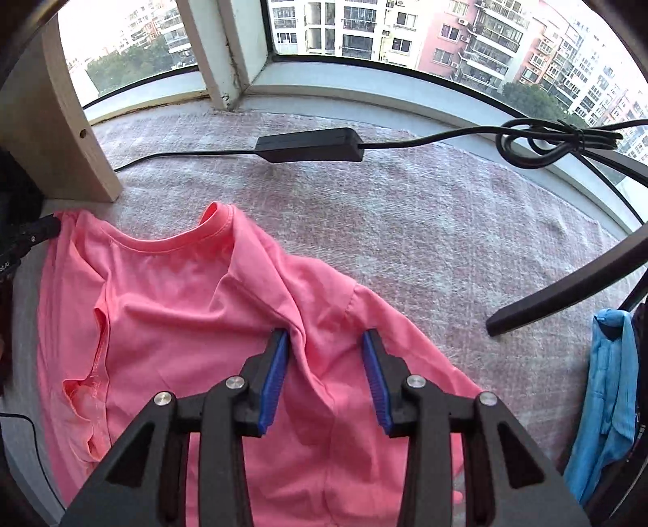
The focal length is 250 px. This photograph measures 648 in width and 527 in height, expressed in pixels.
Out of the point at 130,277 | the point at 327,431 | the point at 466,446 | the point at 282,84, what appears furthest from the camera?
the point at 282,84

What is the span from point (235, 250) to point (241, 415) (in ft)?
0.274

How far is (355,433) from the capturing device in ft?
0.349

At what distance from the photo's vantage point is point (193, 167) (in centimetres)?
16.9

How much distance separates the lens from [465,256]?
145 mm

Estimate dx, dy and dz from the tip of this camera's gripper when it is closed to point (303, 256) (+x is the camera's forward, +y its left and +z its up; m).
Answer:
(0.016, 0.013, 0.046)

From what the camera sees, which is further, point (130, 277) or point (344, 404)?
point (130, 277)

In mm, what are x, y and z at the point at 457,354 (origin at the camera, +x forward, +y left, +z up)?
(127, -79, -49)

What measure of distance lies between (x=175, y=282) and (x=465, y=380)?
0.182 m

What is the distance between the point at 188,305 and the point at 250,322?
0.145 ft

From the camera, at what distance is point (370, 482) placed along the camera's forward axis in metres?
0.098

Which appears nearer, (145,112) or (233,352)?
(233,352)

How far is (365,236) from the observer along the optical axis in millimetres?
150

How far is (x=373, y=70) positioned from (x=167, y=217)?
22.9cm

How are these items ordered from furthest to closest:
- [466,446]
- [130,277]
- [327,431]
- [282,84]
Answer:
[282,84], [130,277], [327,431], [466,446]

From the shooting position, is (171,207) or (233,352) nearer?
(233,352)

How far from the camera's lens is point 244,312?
122mm

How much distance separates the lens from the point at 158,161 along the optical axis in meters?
0.175

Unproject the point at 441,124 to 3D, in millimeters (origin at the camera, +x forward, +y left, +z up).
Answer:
(182, -108, 135)

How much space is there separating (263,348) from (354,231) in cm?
8.6

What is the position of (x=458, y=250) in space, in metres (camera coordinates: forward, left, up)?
(0.147, -0.088, 0.014)

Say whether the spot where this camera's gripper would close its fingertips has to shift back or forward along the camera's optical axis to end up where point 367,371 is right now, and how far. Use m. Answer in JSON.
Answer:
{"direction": "back", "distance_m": 0.023}

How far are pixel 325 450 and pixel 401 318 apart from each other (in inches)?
3.23

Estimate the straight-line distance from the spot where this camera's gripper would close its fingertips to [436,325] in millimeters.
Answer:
65

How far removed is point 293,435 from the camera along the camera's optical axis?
0.110 m

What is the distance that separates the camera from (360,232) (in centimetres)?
15.0

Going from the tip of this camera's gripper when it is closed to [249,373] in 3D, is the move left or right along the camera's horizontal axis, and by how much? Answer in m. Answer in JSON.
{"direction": "left", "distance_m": 0.029}
